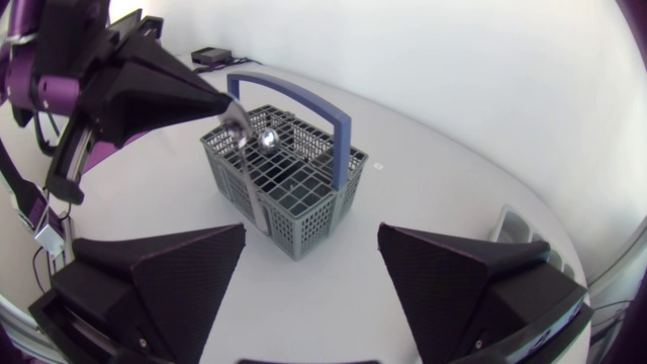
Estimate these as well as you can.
Operator: The surface at column 221, row 12 vs the surface at column 182, row 140: is the first one nearer the camera? Answer yes or no.
Robot: no
Operator: Calculate the distance from the surface at column 316, row 143 to the surface at column 182, row 140. (Unit: millimetres)
Robot: 388 millimetres
Operator: Measure the straight-line distance from the surface at column 305, row 134 to the surface at column 198, row 207. (Unit: millimetres)
Robot: 234 millimetres
Operator: Is the surface at column 378, row 335 more remote from the camera than the surface at column 305, row 134? Answer yes or no.
Robot: no
Operator: Which sits further from the lens, the surface at column 316, row 143 or the surface at column 232, row 261?
Robot: the surface at column 316, row 143
Operator: Please report the distance between the lens and the surface at column 198, row 207. (Unit: millimetres)
Robot: 377 millimetres
